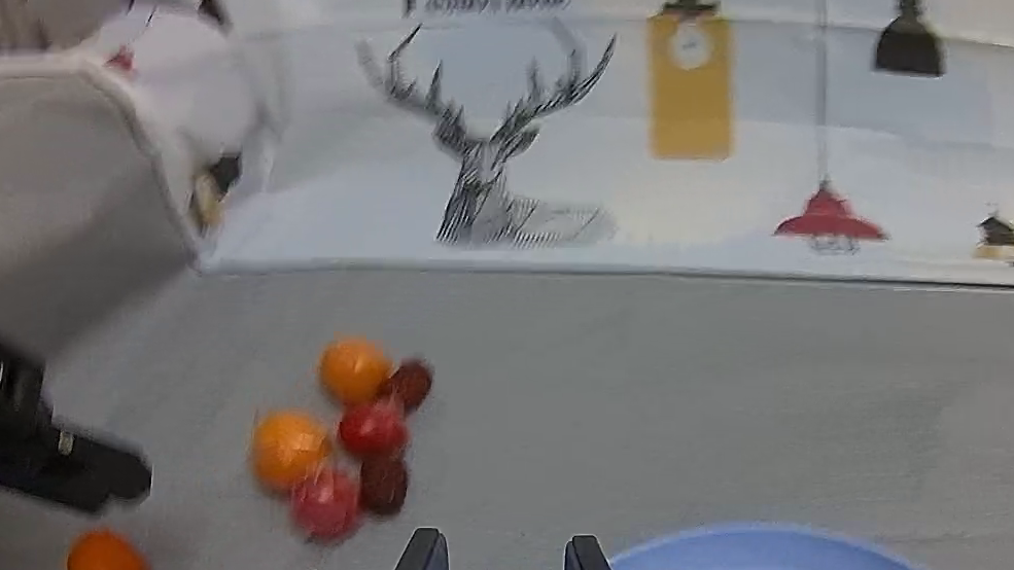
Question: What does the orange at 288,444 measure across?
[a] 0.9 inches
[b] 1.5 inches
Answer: [b] 1.5 inches

